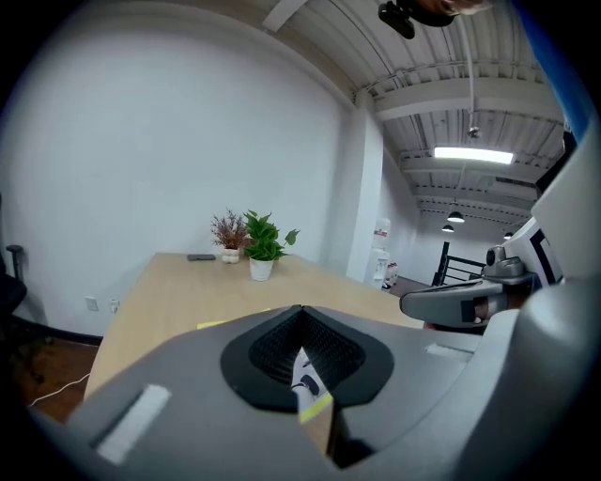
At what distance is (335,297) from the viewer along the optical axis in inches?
21.05

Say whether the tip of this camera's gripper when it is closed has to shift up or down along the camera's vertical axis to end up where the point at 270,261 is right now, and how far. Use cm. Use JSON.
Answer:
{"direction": "down", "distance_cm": 5.0}

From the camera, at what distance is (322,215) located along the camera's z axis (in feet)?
4.569

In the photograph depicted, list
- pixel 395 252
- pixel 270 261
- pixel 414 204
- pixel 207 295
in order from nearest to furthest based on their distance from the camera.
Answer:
1. pixel 207 295
2. pixel 270 261
3. pixel 395 252
4. pixel 414 204

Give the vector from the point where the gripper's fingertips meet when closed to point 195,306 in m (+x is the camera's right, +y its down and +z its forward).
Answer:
(-0.294, 0.140, 0.209)

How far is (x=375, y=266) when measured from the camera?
1.808 meters

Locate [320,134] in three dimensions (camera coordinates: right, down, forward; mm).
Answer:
(213, -1009, 1202)

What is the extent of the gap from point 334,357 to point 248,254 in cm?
55.7

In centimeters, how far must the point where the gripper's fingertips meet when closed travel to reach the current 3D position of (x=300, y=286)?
51.8

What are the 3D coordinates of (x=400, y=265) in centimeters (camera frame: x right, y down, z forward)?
(301.4, 83.2, 363.5)

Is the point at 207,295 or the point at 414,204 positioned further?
the point at 414,204

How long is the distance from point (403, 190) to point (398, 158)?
934mm

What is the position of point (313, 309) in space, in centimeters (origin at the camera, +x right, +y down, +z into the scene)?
(1.1, 5.4, 9.9)

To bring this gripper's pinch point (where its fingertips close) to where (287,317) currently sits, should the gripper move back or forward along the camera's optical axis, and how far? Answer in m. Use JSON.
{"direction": "back", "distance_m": 0.020}

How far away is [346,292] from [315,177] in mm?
1050

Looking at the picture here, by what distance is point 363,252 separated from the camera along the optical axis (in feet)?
5.179

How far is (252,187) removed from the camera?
91.3 centimetres

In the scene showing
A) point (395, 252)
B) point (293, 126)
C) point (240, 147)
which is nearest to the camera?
point (240, 147)

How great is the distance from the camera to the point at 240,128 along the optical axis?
774 millimetres

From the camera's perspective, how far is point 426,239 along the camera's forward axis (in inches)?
142.92

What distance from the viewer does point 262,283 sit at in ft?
1.866

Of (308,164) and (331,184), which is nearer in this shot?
(308,164)

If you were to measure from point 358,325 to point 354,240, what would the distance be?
143.4 centimetres

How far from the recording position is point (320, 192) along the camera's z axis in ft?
4.362

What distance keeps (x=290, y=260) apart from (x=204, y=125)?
1.065 meters

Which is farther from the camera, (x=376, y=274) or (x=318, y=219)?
(x=376, y=274)

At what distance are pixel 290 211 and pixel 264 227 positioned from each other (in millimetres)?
641
